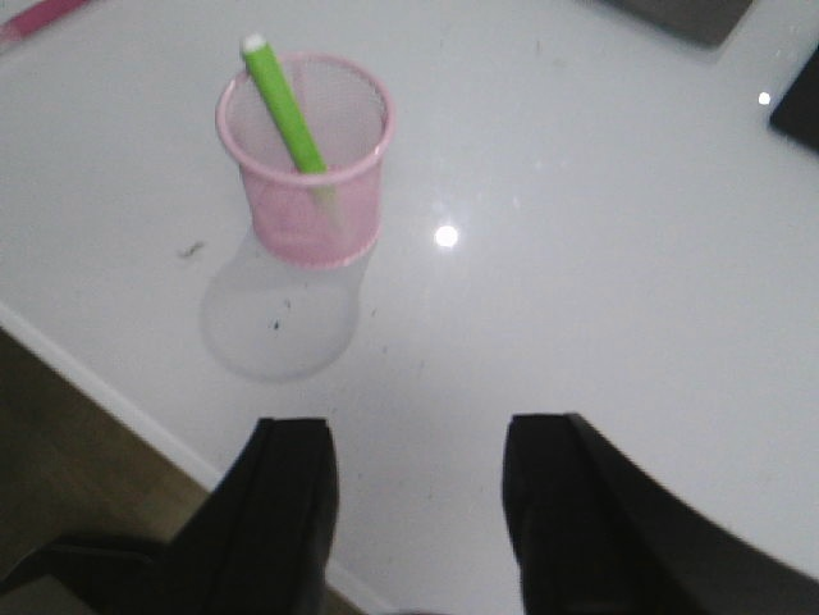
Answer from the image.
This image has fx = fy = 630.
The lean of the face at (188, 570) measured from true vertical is 45°.
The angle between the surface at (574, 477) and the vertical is 46°.
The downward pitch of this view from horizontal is 64°.
